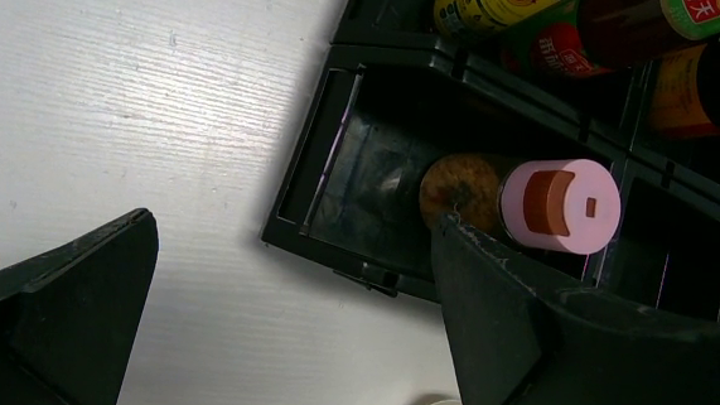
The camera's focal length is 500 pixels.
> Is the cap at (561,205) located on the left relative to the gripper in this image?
No.
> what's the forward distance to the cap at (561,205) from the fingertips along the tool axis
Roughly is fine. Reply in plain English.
The gripper's remaining advance to be level with the cap at (561,205) is 5 centimeters.
